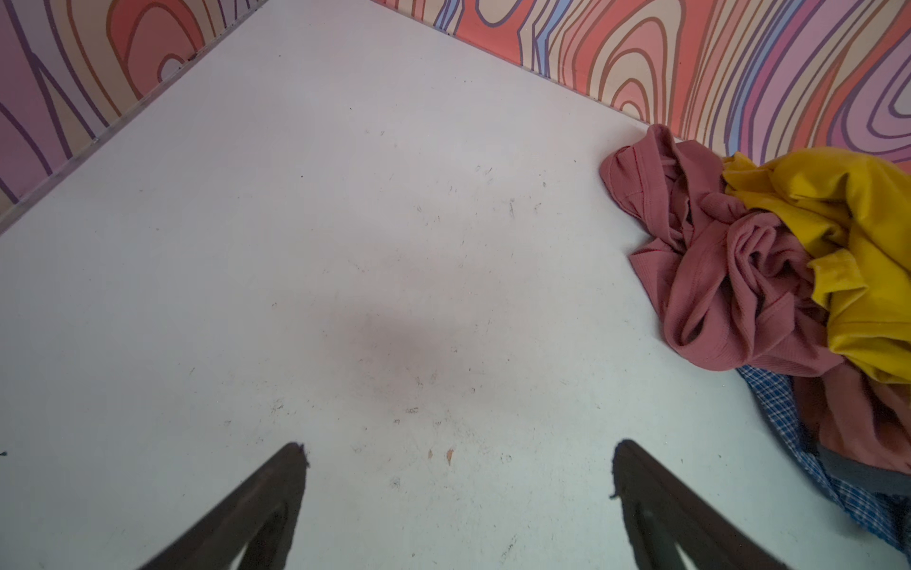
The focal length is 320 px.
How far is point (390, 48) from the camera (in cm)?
35.4
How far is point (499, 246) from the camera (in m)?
0.277
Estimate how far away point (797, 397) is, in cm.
26.1
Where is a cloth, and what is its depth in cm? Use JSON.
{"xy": [726, 276], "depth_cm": 26.4}
